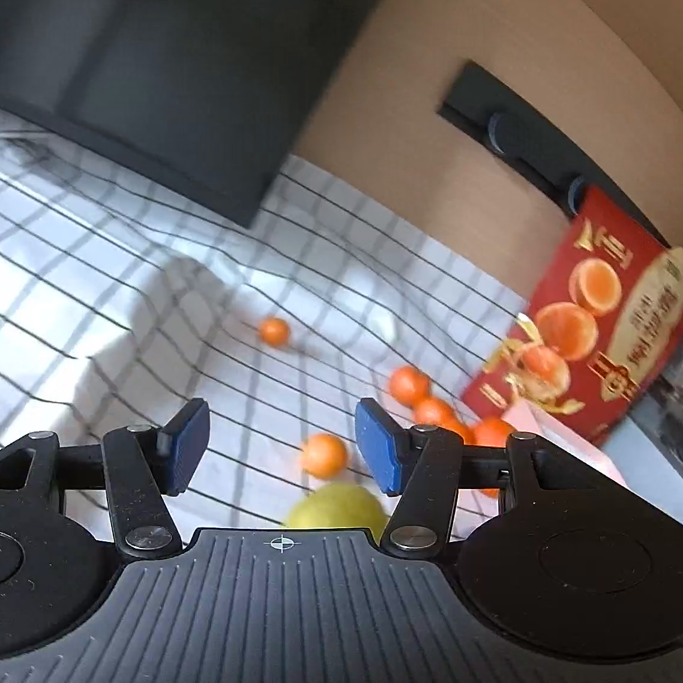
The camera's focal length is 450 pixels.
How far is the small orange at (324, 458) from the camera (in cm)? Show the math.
Actual size ≈ 3.3 cm
Opposite edges: (316, 479), (333, 435)
Size in pixels = √((333 − 316)² + (479 − 435)²) = 47 px
Depth = focal length × actual size / size in pixels = 450 × 3.3 / 47 = 31.6 cm
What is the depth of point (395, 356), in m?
0.526
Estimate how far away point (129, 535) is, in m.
0.060
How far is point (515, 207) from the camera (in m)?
0.544
